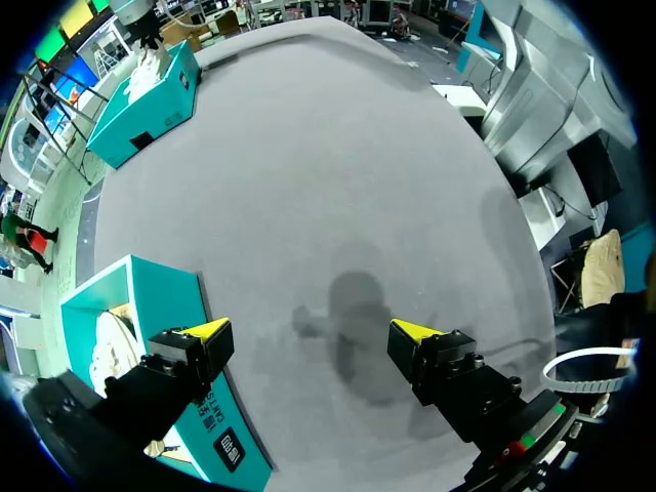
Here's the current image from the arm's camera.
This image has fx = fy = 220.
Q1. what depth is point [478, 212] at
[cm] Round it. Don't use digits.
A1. thirty centimetres

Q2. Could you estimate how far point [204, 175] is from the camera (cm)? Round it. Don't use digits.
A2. thirty-five centimetres

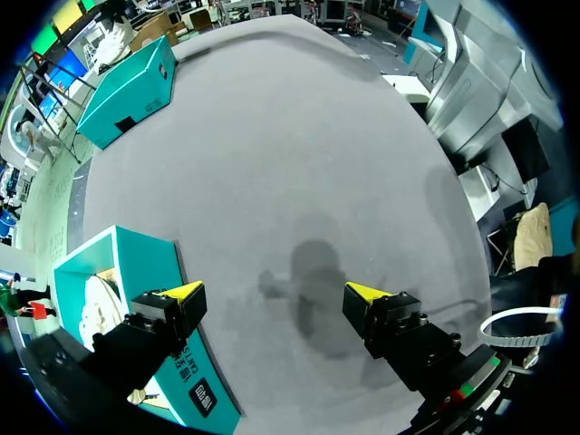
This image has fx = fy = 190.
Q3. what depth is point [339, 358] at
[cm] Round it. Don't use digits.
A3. twenty-four centimetres

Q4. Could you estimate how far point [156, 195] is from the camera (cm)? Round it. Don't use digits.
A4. thirty-three centimetres

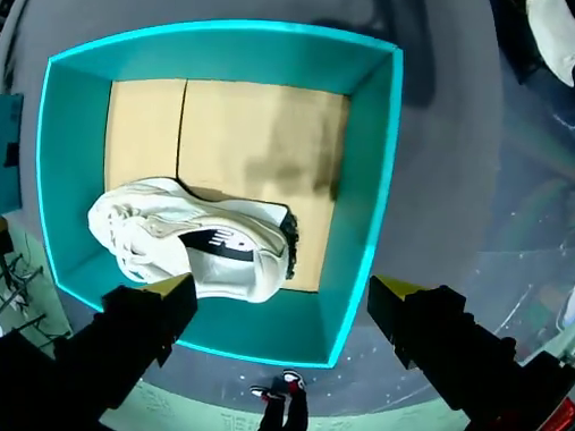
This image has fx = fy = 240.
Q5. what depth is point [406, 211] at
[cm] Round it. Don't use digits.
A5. thirty-one centimetres

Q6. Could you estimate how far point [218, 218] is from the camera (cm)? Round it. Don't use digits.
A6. twenty-three centimetres

